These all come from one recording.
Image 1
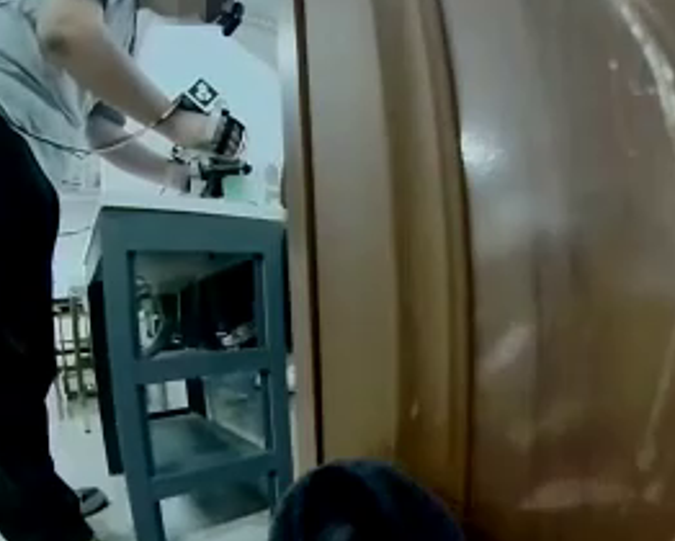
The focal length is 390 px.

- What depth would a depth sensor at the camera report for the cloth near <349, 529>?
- 3.1 inches
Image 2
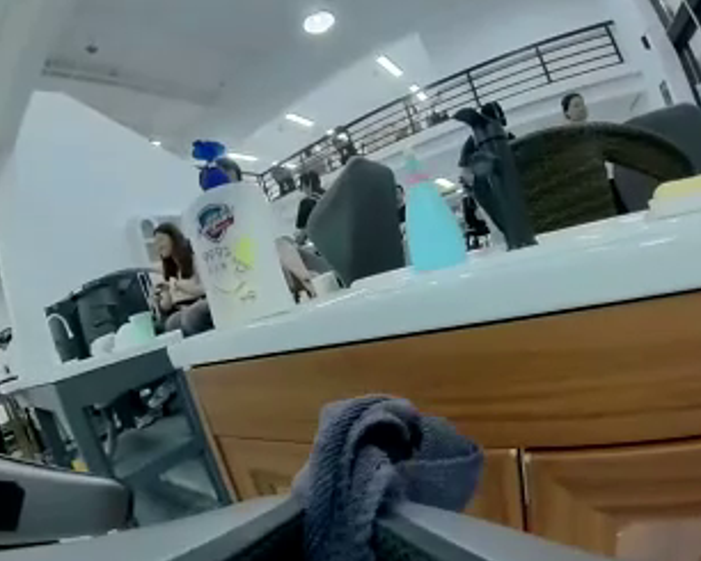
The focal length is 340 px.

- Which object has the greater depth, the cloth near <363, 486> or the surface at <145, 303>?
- The surface at <145, 303>
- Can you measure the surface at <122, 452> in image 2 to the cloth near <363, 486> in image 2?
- 50.7 inches
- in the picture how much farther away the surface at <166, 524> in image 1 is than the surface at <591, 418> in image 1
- 27.6 inches
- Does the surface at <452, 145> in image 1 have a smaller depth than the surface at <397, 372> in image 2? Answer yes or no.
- Yes
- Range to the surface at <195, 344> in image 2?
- 11.5 inches
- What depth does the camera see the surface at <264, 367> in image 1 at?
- 33.0 inches
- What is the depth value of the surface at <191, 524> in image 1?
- 30.8 inches
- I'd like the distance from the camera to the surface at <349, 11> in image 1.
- 4.7 inches
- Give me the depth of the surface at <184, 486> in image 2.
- 44.7 inches
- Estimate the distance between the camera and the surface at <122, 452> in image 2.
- 37.8 inches
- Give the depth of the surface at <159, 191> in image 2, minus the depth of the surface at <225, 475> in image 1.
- 126.5 inches
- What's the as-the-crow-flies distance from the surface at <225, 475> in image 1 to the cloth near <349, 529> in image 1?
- 32.1 inches
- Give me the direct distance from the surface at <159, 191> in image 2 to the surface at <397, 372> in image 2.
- 181.6 inches
